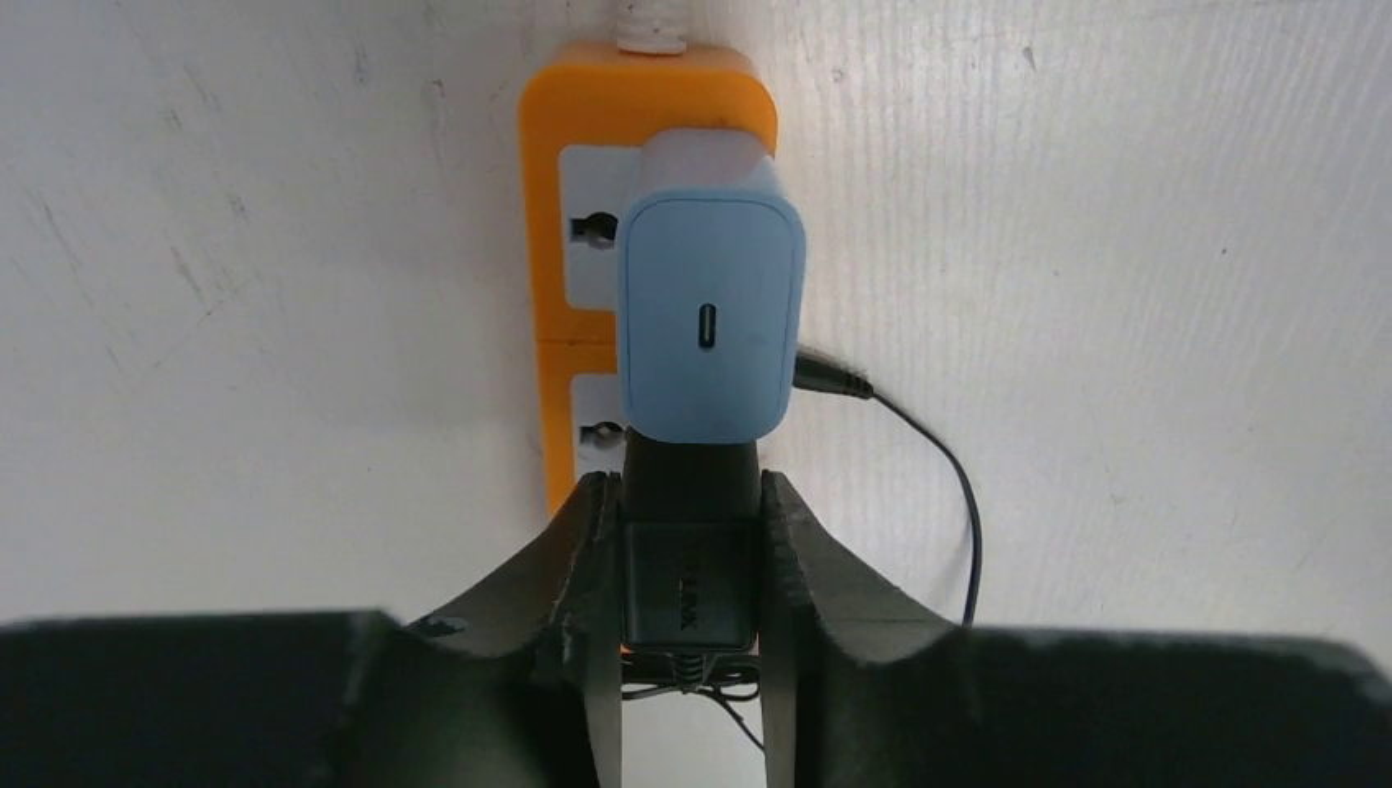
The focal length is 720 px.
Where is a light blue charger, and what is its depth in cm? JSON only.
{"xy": [713, 242], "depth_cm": 10.8}
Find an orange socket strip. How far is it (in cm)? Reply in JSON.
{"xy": [606, 97], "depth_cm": 13.0}
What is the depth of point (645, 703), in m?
0.278
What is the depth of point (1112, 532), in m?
0.229
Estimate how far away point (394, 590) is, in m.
0.244
